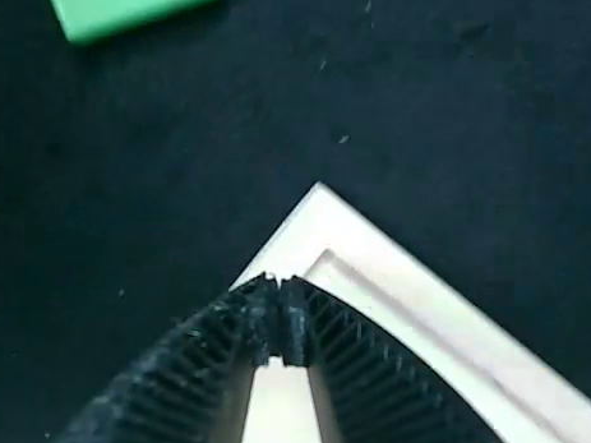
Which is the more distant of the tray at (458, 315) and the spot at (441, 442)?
tray at (458, 315)

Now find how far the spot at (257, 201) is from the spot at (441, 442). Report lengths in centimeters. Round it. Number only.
8

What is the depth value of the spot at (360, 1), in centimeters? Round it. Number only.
14

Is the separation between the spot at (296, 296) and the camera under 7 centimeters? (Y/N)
N

